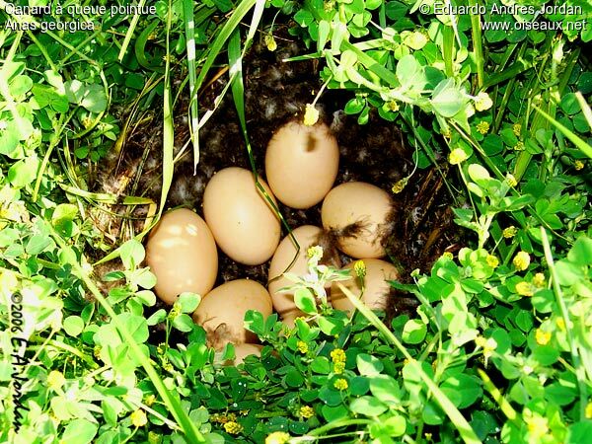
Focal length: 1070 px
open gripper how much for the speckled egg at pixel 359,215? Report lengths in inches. 1.5
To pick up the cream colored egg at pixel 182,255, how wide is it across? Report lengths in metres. 0.040
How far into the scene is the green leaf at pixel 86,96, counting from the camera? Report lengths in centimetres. 54.8
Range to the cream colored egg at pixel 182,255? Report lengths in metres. 0.595
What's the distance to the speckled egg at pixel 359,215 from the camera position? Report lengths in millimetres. 592
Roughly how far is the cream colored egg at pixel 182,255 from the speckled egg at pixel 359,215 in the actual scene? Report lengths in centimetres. 10.1
